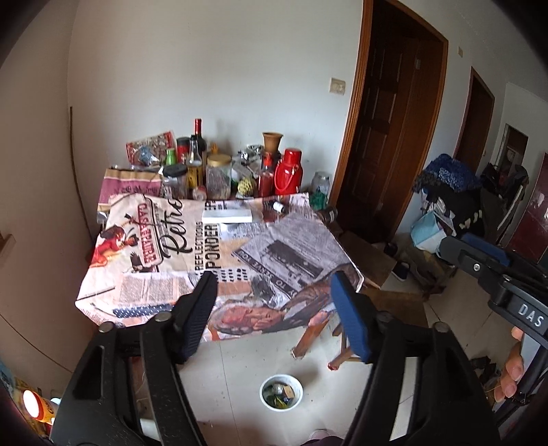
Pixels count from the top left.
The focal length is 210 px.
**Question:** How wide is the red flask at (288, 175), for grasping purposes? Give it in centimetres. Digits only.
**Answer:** 10.4

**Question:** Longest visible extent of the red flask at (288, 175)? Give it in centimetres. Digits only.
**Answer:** 17.2

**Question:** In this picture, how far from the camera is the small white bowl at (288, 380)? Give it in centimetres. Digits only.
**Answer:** 74.7

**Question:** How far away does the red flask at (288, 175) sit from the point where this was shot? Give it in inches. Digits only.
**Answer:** 30.0

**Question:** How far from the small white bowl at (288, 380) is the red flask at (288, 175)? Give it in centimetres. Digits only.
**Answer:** 88.0

